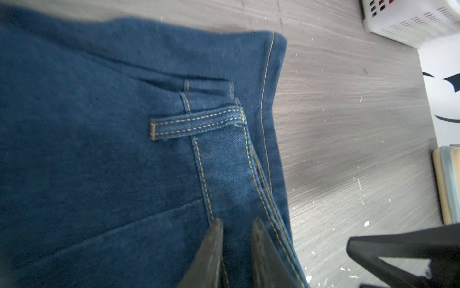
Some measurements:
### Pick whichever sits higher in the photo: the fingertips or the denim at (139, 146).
The denim at (139, 146).

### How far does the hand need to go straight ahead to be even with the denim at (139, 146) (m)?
Approximately 0.033 m.

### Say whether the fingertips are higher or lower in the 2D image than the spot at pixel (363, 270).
Higher.

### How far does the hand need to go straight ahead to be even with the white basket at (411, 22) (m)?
Approximately 0.270 m.

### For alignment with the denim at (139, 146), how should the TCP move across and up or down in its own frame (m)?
Left 0.062 m, then up 0.035 m.

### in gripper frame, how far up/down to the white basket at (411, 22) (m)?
Up 0.131 m.

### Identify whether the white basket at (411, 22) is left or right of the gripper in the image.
Right.

